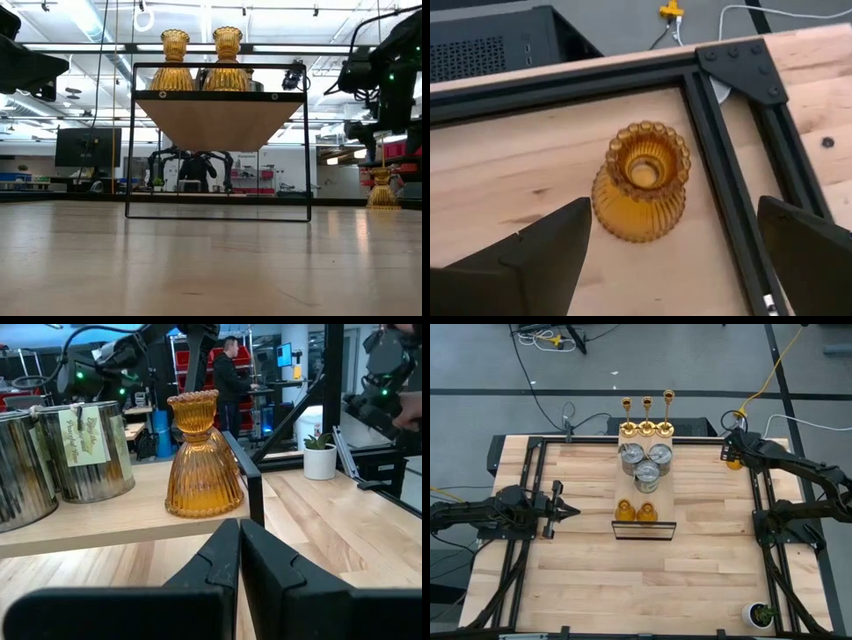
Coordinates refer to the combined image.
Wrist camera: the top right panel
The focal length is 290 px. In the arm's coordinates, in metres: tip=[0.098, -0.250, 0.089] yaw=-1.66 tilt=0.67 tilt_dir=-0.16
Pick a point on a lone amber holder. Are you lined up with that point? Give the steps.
Lone amber holder: at (639, 183)
Going straight down, the gripper lands at: (660, 224)
Error right in the image ~ -0.014 m
Error up in the image ~ 0.015 m
Image right, in the arm's axes = (cos(yaw), sin(yaw)) = (cos(-1.66), sin(-1.66)) = (-0.089, -0.996)
Image up, in the arm's axes = (-sin(yaw), cos(yaw)) = (0.996, -0.089)
Move = error right * image right + error up * image up = -0.014 * (-0.089, -0.996) + 0.015 * (0.996, -0.089) = (0.016, 0.013) m
Target = tip + move = (0.098, -0.250) + (0.016, 0.013) = (0.114, -0.237) m
Length of the move = sqrt(0.016**2 + 0.013**2) = 0.021 m
Lined up (within 0.02 m)? 0.021 >= 0.02, so no
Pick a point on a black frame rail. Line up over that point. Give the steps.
Black frame rail: at (723, 188)
Going straight down, the gripper lands at: (660, 224)
Error right in the image ~ 0.046 m
Error up in the image ~ 0.026 m
Image right, in the arm's axes = (cos(yaw), sin(yaw)) = (cos(-1.66), sin(-1.66)) = (-0.089, -0.996)
Image up, in the arm's axes = (-sin(yaw), cos(yaw)) = (0.996, -0.089)
Move = error right * image right + error up * image up = 0.046 * (-0.089, -0.996) + 0.026 * (0.996, -0.089) = (0.022, -0.048) m
Target = tip + move = (0.098, -0.250) + (0.022, -0.048) = (0.120, -0.298) m
Length of the move = sqrt(0.022**2 + (-0.048)**2) = 0.053 m
Lined up to begin with (within 0.02 m)? 0.053 >= 0.02, so no
